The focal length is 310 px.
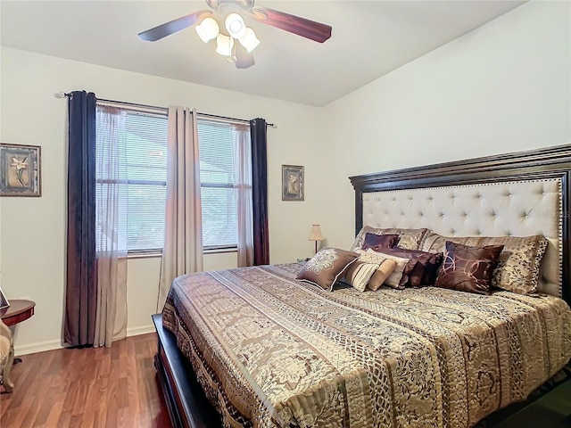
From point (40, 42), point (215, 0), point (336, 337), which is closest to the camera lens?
point (336, 337)

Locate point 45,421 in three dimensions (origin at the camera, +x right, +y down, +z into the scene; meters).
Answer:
(-1.45, 1.25, 1.86)

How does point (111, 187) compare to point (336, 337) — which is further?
point (111, 187)

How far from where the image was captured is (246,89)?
367 centimetres

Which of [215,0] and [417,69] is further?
[417,69]

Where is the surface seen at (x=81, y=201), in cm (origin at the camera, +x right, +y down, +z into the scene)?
(-190, -11, 288)

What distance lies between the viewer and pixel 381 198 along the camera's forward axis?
3293 mm

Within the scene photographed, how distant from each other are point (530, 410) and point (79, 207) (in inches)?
143

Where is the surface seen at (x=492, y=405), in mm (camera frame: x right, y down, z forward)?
(952, 878, 1416)

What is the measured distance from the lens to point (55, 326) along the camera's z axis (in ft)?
9.50

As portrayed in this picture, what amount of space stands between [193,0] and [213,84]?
1462 millimetres

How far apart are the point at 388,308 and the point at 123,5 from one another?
8.58ft

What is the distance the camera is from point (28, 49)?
274 centimetres

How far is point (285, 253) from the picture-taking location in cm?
411

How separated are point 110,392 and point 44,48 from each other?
2.92 m

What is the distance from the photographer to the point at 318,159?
4.32 meters

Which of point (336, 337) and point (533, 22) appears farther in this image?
point (533, 22)

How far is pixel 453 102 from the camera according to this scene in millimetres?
2646

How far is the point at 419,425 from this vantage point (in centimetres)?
115

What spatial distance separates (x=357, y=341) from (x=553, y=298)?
1.53m

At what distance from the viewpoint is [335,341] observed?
1232 millimetres

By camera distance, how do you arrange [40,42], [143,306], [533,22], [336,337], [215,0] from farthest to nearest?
[143,306], [40,42], [533,22], [215,0], [336,337]

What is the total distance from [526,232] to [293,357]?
200 cm
